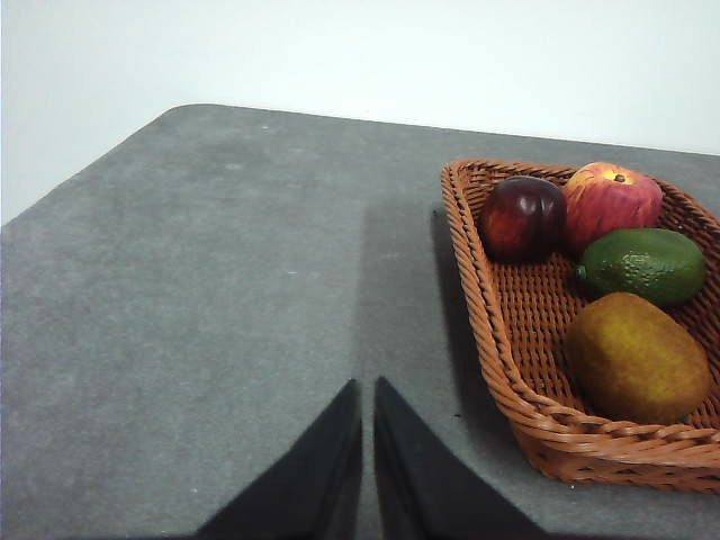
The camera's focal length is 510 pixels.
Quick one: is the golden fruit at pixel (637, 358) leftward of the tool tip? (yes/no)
No

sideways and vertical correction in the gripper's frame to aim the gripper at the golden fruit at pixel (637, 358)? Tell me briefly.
Go 12.9 centimetres to the right and 5.6 centimetres down.

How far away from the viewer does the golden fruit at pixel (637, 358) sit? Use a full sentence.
From where the picture was taken, the golden fruit at pixel (637, 358) is about 24.8 centimetres away.

